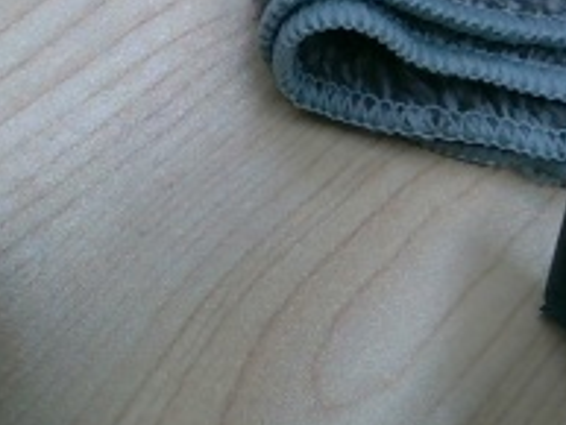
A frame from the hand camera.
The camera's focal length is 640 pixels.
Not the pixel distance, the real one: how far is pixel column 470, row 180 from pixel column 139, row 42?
7.6 centimeters
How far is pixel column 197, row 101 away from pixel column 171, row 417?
6.3 centimeters
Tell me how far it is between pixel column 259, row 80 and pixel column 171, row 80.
1.9 centimeters
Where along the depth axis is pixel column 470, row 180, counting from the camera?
13.8 centimeters
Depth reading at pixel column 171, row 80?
13.3 centimeters
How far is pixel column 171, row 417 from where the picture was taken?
11.4 centimeters
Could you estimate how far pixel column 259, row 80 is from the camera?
13.6 centimeters
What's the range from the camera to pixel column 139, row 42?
13.4 centimeters
